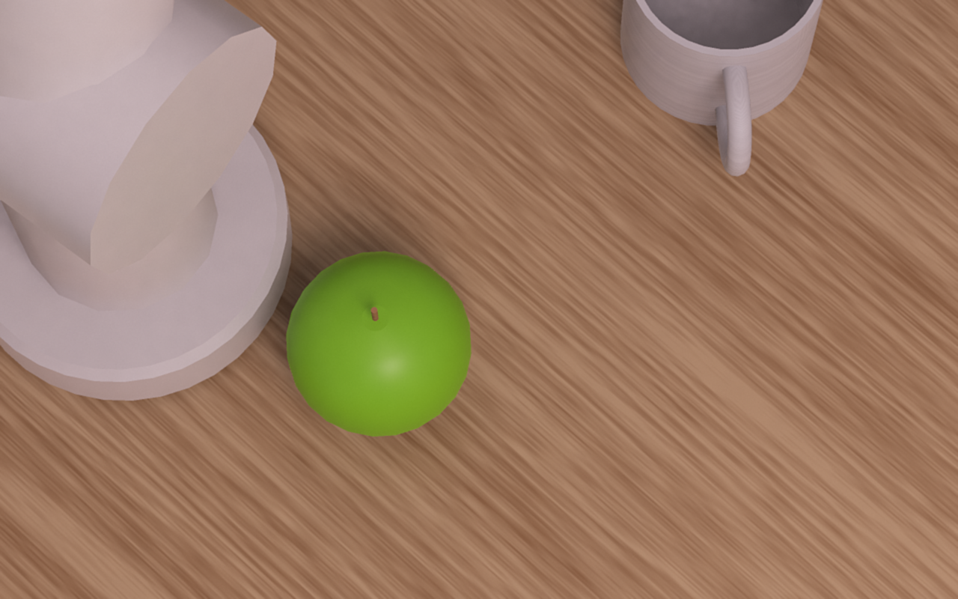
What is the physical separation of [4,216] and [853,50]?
14.41 inches

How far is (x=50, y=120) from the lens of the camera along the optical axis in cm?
96.0

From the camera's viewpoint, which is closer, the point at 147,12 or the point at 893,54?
the point at 147,12

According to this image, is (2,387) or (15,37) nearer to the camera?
(15,37)

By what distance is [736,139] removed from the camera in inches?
45.28

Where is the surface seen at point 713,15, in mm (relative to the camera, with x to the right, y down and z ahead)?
(101, -122, 1227)

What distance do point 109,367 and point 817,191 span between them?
30.5 centimetres

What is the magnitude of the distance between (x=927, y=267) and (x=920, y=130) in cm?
6.1

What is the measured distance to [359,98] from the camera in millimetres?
1221

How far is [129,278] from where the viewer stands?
111.9 centimetres

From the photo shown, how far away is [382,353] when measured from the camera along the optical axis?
1.116m

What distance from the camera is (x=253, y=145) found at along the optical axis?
46.36 inches

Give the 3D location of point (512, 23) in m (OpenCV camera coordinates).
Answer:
(0.014, -0.119, 1.231)

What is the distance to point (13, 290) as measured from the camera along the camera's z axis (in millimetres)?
1159

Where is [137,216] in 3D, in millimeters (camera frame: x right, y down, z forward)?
(-119, -29, 1001)

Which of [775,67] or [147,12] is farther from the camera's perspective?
[775,67]

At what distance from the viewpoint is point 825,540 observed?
1.160 meters

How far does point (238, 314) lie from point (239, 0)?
0.516 feet

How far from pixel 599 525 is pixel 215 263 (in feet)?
0.619

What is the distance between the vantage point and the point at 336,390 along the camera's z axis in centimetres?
112.3

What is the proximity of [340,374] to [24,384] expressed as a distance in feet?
0.486
